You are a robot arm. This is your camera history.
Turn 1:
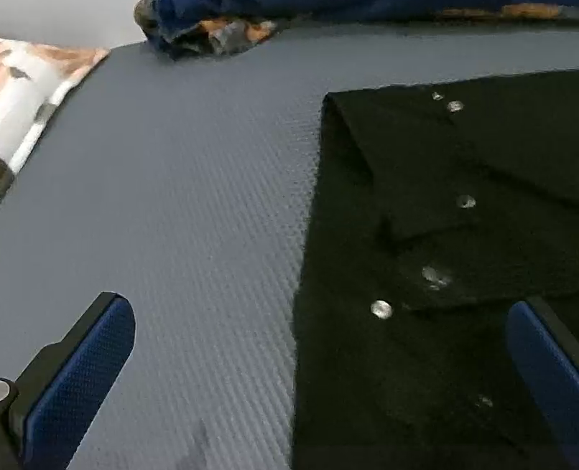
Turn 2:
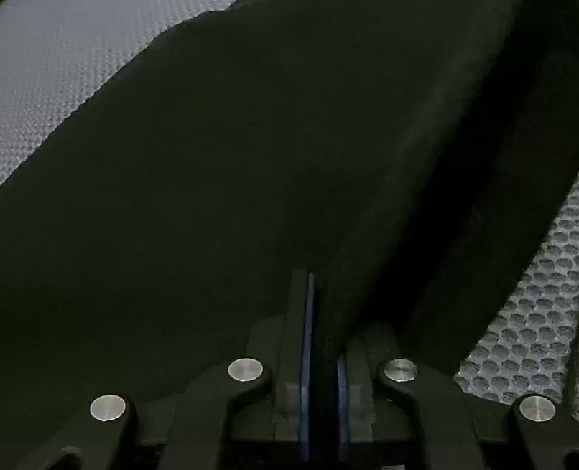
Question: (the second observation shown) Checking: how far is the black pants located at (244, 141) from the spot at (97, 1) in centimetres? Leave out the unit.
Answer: 23.1

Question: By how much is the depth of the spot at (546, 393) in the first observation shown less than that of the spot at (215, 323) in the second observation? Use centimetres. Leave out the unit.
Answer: 6.9

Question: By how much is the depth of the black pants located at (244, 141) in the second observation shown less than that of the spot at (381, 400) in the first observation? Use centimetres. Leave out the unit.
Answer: 3.5

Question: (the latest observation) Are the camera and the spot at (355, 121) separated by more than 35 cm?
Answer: no

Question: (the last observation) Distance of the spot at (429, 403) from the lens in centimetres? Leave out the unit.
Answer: 7.3

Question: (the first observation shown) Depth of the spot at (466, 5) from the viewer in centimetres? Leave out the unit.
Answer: 35.8

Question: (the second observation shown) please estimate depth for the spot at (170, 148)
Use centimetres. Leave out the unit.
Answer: 18.3

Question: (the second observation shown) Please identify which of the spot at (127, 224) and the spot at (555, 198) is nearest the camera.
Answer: spot at (555, 198)

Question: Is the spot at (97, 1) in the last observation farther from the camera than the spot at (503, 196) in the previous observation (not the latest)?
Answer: yes

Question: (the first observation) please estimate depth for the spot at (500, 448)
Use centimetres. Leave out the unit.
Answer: 17.7

